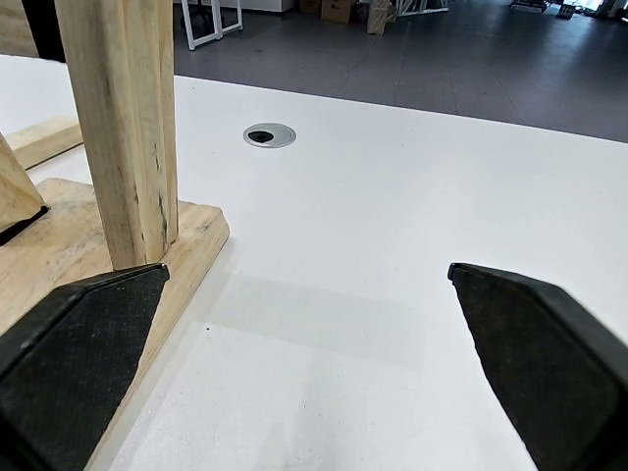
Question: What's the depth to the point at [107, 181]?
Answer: 13 cm

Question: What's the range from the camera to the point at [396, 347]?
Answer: 17 cm

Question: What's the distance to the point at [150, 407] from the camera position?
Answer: 14 cm

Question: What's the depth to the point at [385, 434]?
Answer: 14 cm

